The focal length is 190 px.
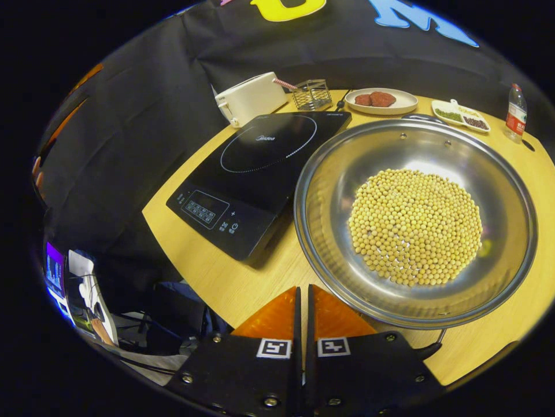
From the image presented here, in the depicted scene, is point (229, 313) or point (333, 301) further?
point (229, 313)

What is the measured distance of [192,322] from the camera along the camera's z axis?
1.820 ft

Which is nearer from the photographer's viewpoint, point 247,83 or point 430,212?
point 430,212

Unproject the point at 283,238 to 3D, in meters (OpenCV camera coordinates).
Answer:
(0.007, 0.044, 0.233)

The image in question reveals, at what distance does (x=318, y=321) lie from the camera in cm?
8.6

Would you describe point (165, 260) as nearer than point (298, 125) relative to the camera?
No

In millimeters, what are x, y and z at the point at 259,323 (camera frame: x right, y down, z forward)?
(-12, 73, 85)

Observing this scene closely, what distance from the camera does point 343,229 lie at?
0.191 metres

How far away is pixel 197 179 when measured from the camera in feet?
1.087

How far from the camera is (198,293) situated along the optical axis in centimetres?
22.5

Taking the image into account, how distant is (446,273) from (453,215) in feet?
0.256

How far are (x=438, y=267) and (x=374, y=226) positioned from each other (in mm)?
90

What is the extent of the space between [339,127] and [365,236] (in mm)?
218

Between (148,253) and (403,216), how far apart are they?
1.072 m

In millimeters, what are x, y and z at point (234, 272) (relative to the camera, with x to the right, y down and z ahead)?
(-59, 95, 228)

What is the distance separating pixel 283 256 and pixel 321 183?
10.8 centimetres

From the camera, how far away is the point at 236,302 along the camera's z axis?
0.200m

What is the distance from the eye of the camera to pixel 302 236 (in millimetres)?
160

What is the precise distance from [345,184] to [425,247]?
5.00 inches

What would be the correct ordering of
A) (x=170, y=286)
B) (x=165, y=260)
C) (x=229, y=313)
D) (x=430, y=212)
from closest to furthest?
(x=430, y=212), (x=229, y=313), (x=170, y=286), (x=165, y=260)

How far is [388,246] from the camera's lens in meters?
0.161

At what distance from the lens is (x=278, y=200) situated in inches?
8.75

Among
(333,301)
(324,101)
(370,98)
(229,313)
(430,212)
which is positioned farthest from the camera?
(324,101)
